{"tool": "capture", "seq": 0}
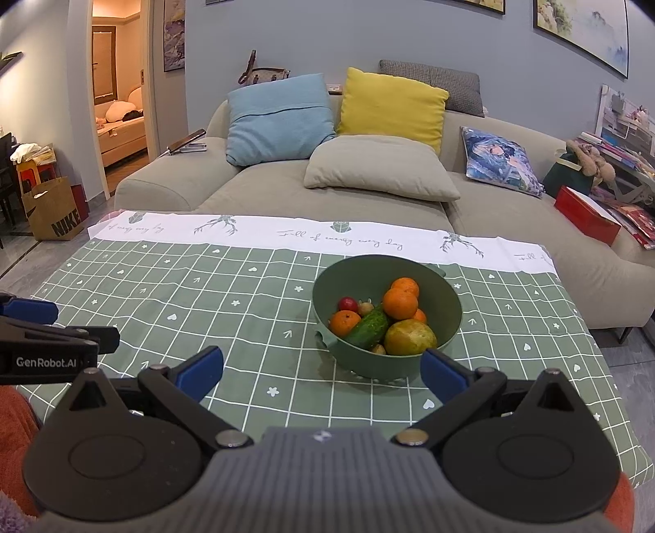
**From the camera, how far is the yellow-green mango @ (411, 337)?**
Roughly 34.9 centimetres.

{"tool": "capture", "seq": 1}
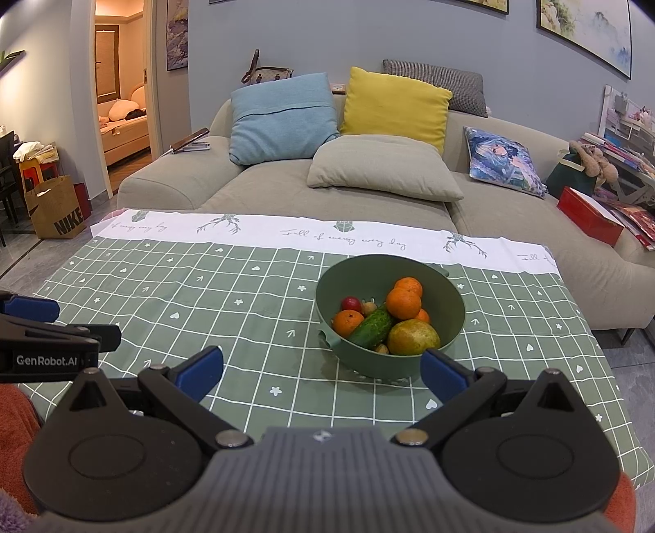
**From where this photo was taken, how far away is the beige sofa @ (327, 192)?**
Roughly 83.9 centimetres from the viewpoint.

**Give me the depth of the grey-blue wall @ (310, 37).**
I'd say 115.8 centimetres.

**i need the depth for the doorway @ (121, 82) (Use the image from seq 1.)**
348.5 centimetres or so.

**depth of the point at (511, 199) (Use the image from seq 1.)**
The camera is 91.0 centimetres from the point at (511, 199).

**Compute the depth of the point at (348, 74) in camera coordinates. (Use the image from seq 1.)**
Approximately 125.6 centimetres.

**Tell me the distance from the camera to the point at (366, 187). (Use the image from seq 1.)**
The camera is 84.1 centimetres from the point at (366, 187).

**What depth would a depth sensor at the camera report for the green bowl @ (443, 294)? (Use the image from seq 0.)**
The green bowl @ (443, 294) sits about 40.6 centimetres away.

